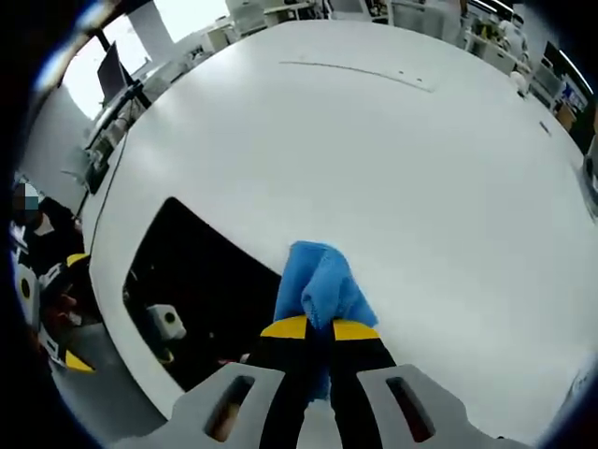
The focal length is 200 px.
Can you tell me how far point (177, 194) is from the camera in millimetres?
193

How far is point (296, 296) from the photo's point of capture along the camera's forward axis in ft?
0.376

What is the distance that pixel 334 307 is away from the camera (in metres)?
0.100

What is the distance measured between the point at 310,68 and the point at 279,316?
360 mm

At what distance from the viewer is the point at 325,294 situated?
0.102 metres

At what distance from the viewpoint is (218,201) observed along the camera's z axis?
178mm

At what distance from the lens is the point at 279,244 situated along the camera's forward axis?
0.154 metres

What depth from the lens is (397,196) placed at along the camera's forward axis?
15.4cm

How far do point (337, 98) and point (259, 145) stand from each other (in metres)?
0.119

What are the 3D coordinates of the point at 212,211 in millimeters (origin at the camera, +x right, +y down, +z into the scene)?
(-95, -16, 174)

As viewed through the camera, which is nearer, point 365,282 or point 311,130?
point 365,282

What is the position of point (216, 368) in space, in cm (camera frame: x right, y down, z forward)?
(-7.8, 11.6, 11.9)

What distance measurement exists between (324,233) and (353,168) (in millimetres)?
66

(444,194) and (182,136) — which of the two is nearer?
(444,194)

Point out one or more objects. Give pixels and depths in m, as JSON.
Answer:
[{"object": "bunched blue cleaning cloth", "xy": [320, 284], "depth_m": 0.104}]

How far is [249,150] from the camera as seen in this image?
0.645 ft

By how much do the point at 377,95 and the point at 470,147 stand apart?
13.6 centimetres

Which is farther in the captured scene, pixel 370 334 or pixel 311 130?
pixel 311 130
